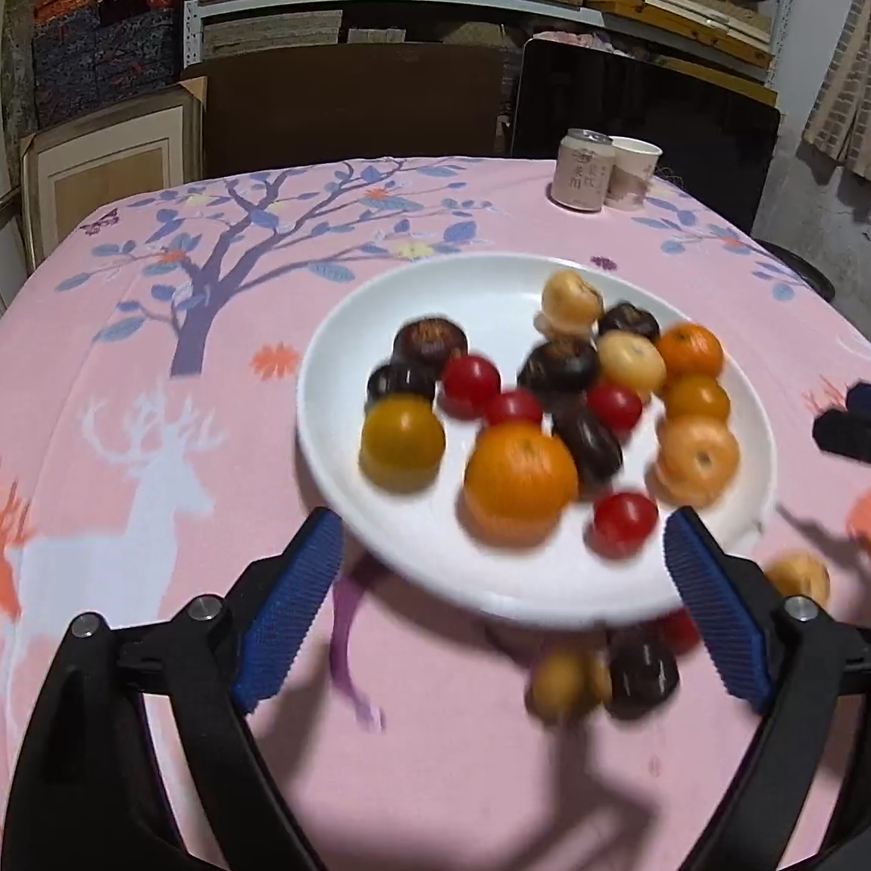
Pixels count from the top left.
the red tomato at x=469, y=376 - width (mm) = 30
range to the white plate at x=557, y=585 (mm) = 182
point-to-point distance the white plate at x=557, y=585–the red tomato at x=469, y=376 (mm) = 109
